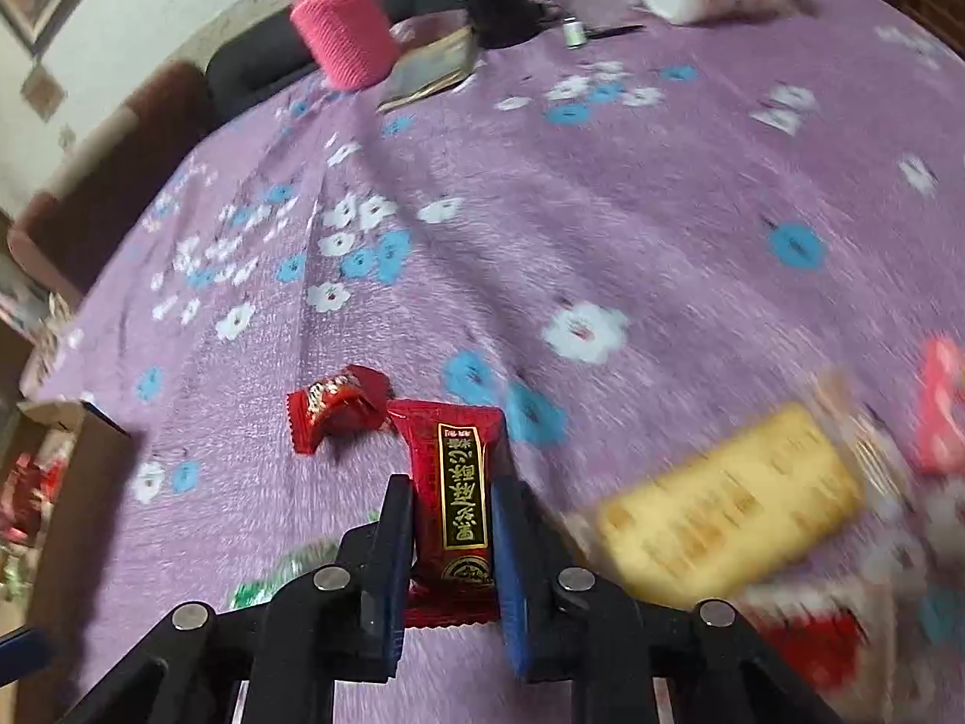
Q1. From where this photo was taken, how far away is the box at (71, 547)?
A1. Approx. 18.1 cm.

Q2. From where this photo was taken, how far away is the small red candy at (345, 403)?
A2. Approx. 15.3 cm.

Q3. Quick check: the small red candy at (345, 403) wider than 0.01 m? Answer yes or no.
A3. Yes.

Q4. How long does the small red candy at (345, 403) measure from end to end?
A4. Approx. 3.8 cm.

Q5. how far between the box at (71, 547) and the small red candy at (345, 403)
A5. Approx. 19.6 cm.

